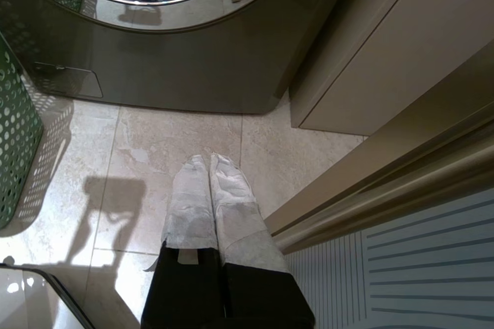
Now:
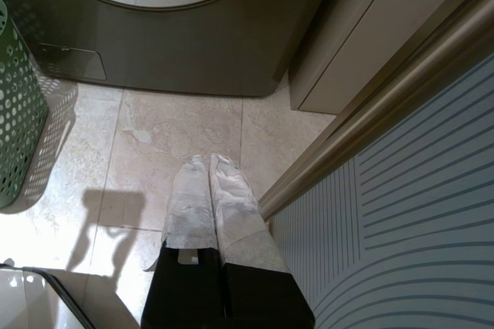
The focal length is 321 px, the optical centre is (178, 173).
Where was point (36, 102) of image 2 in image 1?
[30, 123]
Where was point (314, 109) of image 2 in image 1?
[315, 127]
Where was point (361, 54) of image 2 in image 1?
[364, 76]
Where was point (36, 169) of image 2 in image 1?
[30, 190]
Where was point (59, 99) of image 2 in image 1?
[54, 116]
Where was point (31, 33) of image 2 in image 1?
[25, 50]
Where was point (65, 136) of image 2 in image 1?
[61, 155]
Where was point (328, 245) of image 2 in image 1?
[331, 294]
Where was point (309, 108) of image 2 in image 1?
[310, 126]
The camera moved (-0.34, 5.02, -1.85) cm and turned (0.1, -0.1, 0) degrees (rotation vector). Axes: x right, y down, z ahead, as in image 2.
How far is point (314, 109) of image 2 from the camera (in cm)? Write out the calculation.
In image 1: (315, 127)
Lens distortion: small
Corrected for the turn = (315, 127) rotated by (-0.1, 0.1, 0) degrees = (316, 128)
Shift in y = 128 − 109 = 19 px
Pixels from centre = 128 − 173 = -45 px
Depth = (focal length × move down − pixels from centre × move ahead) / shift = (321 × 5.02 − (-45) × (-1.85)) / 19 = (1611.42 − 83.25) / 19 = 1528.17 / 19 = 80.4 cm
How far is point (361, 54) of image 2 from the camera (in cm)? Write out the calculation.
In image 1: (364, 76)
Lens distortion: small
Corrected for the turn = (364, 76) rotated by (-0.1, 0.1, 0) degrees = (365, 77)
Shift in y = 77 − 54 = 23 px
Pixels from centre = 77 − 173 = -96 px
Depth = (focal length × move down − pixels from centre × move ahead) / shift = (321 × 5.02 − (-96) × (-1.85)) / 23 = (1611.42 − 177.6) / 23 = 1433.82 / 23 = 62.3 cm
